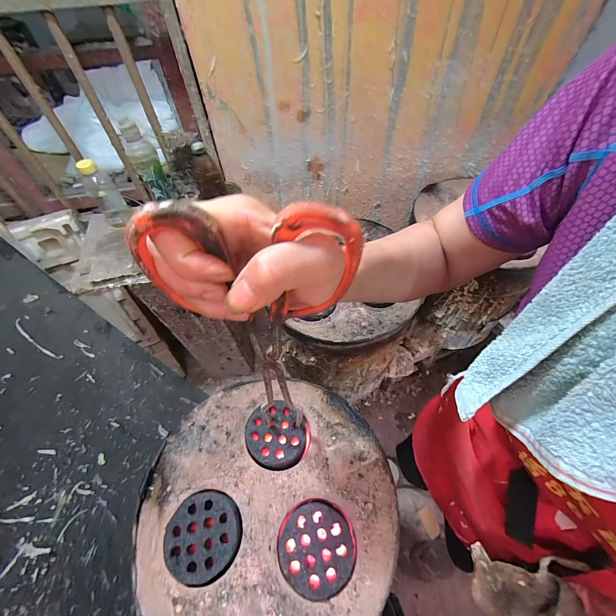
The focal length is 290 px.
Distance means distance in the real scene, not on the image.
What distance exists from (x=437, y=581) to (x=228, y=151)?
1587 mm

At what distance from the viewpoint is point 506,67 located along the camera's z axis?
0.778 m

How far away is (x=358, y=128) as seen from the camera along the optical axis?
839 mm

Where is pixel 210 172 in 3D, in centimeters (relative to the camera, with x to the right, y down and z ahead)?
(-24.0, -33.4, 71.8)

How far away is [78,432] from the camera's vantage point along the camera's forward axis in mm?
517

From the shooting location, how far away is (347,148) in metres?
0.881

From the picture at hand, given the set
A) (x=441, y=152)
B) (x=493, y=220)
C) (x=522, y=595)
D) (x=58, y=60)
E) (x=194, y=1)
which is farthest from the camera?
(x=441, y=152)

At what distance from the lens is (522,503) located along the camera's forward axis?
1.240 ft

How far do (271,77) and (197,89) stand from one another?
7.14 inches

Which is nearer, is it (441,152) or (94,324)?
(94,324)

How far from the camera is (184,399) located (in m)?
0.955

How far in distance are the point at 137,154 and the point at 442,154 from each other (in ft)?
2.956

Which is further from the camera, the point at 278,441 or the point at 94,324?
the point at 94,324

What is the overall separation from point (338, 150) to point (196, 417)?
816 mm

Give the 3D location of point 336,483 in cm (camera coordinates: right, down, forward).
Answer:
(4.3, 26.6, 44.2)

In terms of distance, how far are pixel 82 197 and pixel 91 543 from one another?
0.954 m

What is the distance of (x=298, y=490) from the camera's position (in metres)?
0.438

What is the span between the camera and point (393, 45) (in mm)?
707

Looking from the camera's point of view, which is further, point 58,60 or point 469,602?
point 469,602

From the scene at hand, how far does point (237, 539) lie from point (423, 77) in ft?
3.535

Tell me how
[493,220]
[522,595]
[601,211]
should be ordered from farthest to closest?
1. [522,595]
2. [493,220]
3. [601,211]

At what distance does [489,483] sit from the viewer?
0.420 meters

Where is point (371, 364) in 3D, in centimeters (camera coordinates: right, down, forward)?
(15.0, 13.5, 69.1)
